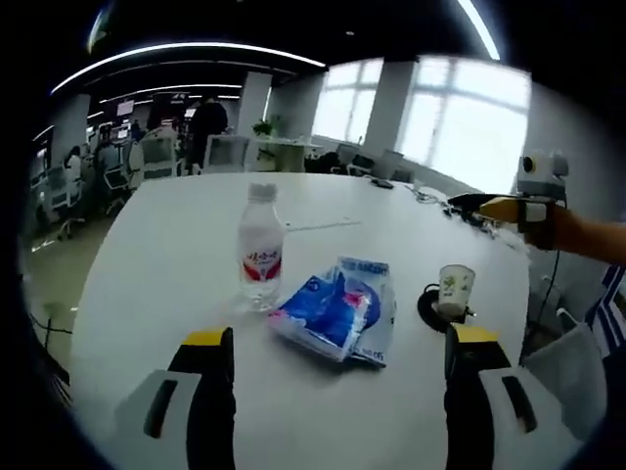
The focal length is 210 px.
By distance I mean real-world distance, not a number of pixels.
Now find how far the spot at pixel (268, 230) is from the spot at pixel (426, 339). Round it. 28 cm
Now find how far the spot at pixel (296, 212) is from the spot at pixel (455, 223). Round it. 80 cm
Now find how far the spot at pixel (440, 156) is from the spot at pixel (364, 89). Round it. 194 cm
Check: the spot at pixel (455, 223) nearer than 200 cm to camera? yes
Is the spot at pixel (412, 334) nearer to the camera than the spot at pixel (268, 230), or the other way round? the spot at pixel (268, 230)
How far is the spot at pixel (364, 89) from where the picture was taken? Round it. 293 cm
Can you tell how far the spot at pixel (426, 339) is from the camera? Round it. 28 cm
